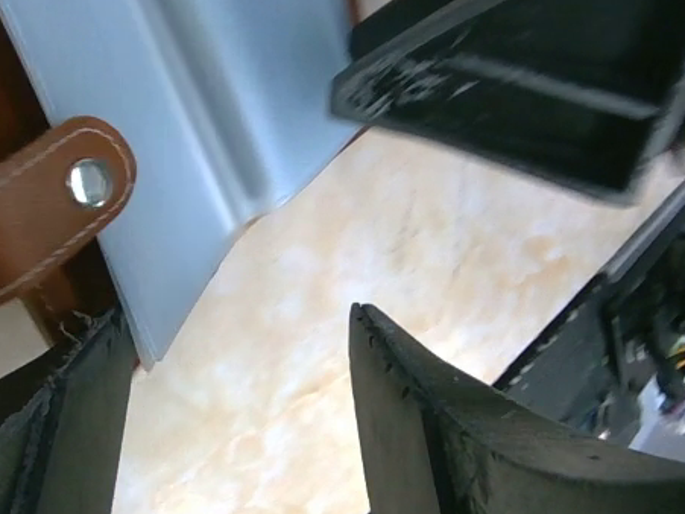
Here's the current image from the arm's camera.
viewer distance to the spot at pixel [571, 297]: 14.9 inches
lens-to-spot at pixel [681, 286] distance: 17.5 inches
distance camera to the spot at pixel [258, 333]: 8.3 inches
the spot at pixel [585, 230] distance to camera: 15.1 inches
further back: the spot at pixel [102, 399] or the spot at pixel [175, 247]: the spot at pixel [175, 247]
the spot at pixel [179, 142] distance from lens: 6.3 inches
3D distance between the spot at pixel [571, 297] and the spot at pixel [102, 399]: 12.3 inches
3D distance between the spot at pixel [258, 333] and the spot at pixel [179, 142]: 3.0 inches
